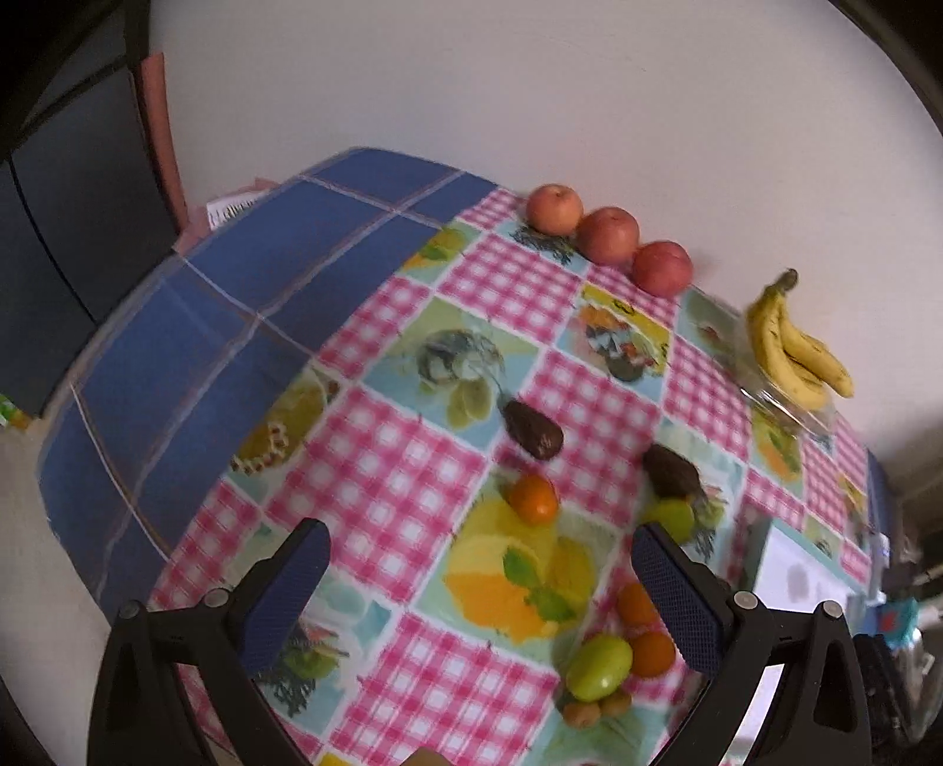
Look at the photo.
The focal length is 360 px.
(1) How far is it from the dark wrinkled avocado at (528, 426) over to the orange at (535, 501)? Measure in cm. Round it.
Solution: 5 centimetres
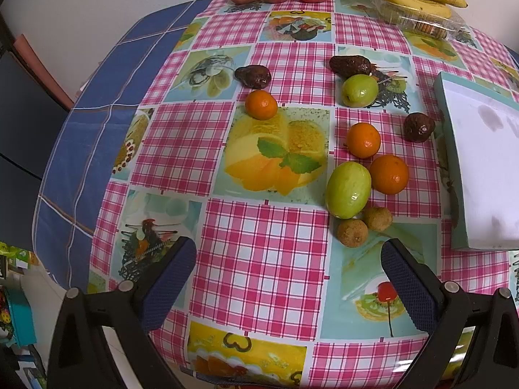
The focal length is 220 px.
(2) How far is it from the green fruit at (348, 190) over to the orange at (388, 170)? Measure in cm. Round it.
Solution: 4 centimetres
